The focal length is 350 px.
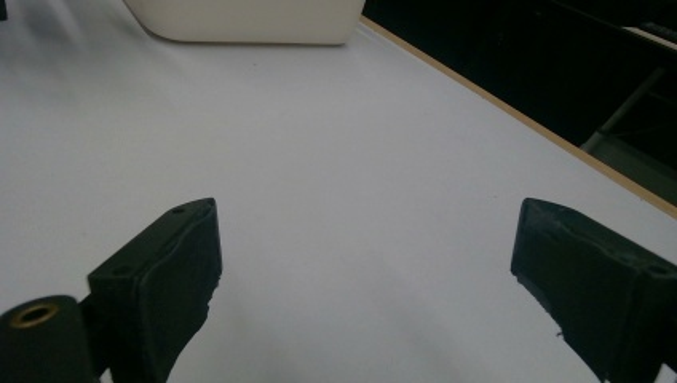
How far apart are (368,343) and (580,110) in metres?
1.671

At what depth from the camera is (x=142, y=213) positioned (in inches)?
6.79

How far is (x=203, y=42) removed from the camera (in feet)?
1.078

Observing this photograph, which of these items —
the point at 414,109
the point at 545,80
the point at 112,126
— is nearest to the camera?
the point at 112,126

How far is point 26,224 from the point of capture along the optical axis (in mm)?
152

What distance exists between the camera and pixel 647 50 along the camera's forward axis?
85.4 cm

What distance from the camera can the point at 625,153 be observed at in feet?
4.575

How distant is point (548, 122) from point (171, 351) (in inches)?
70.77

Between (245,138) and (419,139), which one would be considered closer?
(245,138)

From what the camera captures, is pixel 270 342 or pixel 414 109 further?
pixel 414 109

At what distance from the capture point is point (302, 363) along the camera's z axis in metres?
0.141

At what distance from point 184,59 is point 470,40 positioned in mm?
1380

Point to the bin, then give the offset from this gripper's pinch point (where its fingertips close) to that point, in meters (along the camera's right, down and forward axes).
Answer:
(246, 19), offset (-0.096, -0.171, 0.219)

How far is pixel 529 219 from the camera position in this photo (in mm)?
88

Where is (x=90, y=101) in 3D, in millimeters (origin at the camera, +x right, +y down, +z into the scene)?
(-160, -58, 223)

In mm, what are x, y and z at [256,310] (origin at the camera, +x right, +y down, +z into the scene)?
(-36, 52, 152)

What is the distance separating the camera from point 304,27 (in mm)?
375

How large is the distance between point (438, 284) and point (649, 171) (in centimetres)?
166.0
